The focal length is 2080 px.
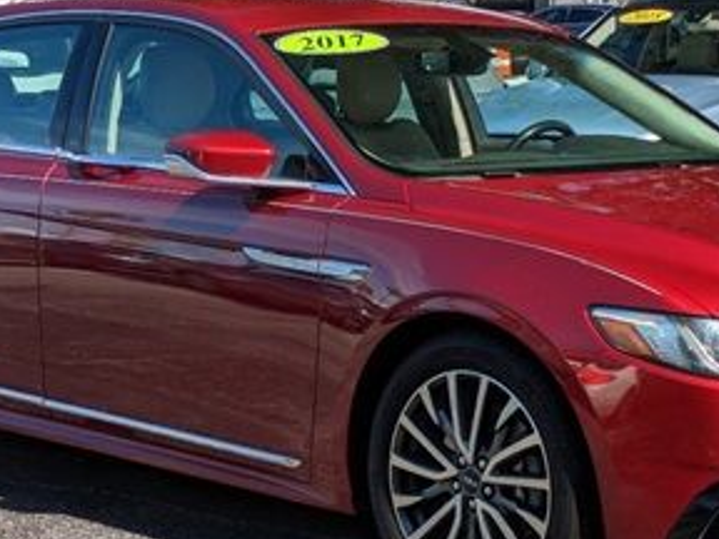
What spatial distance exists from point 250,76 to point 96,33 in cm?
73

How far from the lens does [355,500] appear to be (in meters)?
5.60

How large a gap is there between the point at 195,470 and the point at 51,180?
105 centimetres

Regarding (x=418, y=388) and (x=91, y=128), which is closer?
(x=418, y=388)

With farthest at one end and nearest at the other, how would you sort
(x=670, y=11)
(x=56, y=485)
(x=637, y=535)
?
1. (x=670, y=11)
2. (x=56, y=485)
3. (x=637, y=535)

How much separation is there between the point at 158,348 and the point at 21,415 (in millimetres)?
764

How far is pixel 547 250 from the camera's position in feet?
16.8

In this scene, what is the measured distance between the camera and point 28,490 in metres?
6.90

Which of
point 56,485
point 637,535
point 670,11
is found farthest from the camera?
point 670,11

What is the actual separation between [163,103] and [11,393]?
107 centimetres

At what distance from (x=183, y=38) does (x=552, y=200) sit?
1.43m

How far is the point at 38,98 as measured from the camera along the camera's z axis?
662 cm

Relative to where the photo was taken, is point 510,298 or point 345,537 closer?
point 510,298

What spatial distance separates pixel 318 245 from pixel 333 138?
0.35m

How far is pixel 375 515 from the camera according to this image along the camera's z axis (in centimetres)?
551

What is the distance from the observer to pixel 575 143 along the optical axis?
6.14 meters

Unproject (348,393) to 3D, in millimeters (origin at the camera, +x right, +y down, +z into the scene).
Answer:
(-30, 327, 5498)

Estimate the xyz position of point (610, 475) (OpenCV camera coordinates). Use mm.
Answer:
(598, 491, 4926)

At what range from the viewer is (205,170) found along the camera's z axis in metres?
5.66

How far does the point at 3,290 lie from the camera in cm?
652

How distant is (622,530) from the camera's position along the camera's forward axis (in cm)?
494

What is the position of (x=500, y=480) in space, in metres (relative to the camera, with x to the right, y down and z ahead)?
(0.35, 0.53, 5.19)

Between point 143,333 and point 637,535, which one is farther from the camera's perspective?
point 143,333
